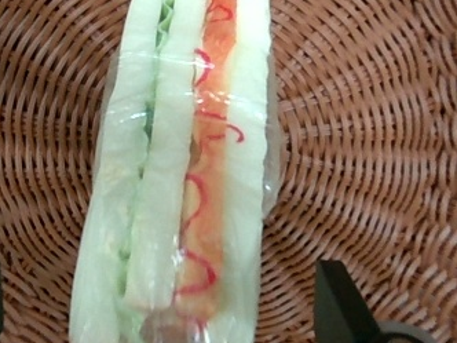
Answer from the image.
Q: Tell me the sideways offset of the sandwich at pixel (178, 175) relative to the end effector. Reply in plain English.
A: Estimate: 0.5 centimetres right.
